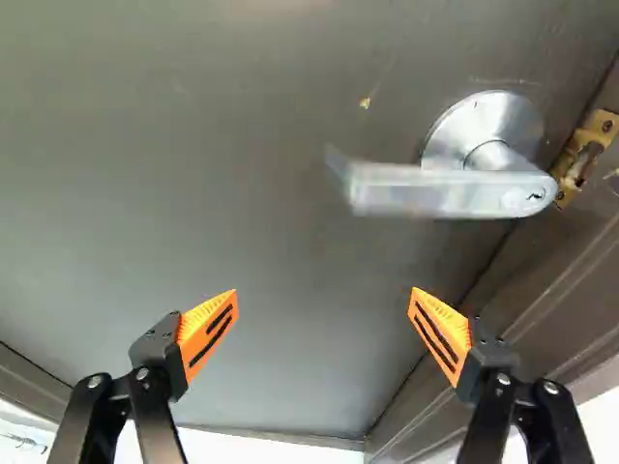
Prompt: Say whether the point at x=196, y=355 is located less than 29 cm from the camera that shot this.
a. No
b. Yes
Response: b

